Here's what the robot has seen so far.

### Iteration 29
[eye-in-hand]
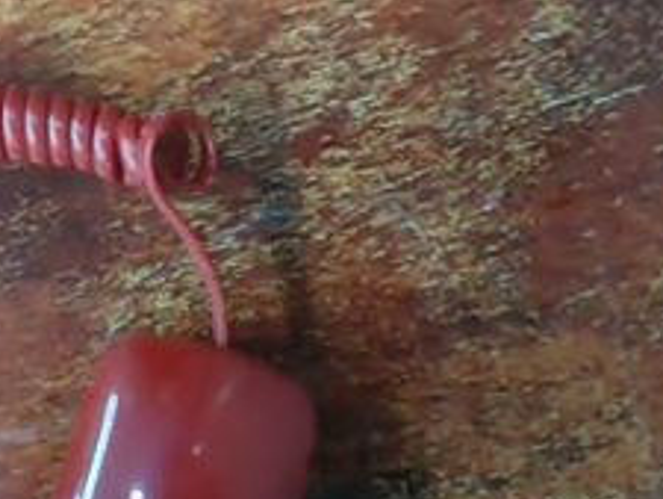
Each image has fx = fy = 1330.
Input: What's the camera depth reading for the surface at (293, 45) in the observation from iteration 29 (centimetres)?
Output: 27.2 centimetres
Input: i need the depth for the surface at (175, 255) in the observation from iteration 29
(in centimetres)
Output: 27.3 centimetres

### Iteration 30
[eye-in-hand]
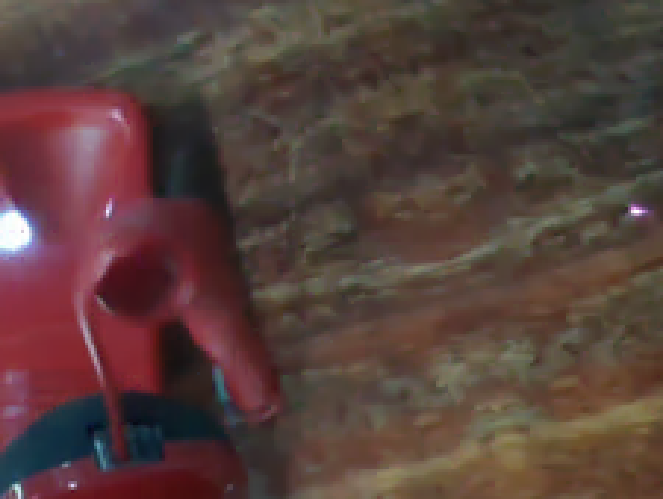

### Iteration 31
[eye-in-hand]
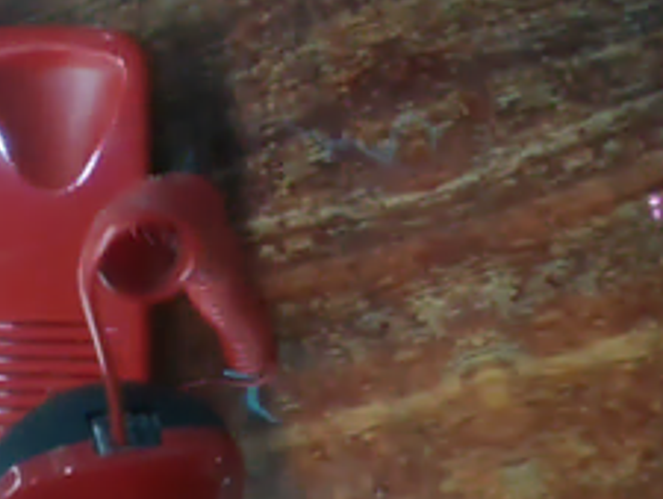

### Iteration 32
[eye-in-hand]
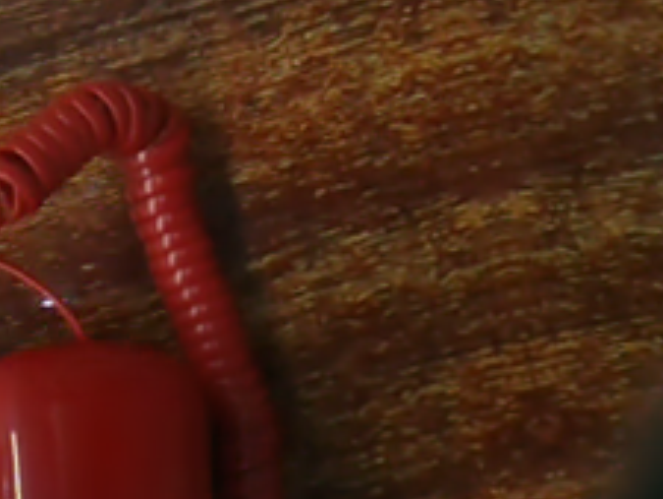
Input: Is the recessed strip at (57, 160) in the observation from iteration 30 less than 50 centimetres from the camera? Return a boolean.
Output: True
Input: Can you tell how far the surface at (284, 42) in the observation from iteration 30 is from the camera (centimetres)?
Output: 40.9 centimetres
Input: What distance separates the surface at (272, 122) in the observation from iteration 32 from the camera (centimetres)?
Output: 30.9 centimetres
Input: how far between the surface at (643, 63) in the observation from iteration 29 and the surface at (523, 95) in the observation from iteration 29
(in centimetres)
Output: 2.4 centimetres
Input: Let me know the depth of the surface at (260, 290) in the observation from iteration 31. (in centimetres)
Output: 41.4 centimetres
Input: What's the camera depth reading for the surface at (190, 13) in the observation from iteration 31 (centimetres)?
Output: 40.3 centimetres
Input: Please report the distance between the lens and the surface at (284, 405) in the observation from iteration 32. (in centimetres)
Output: 31.4 centimetres
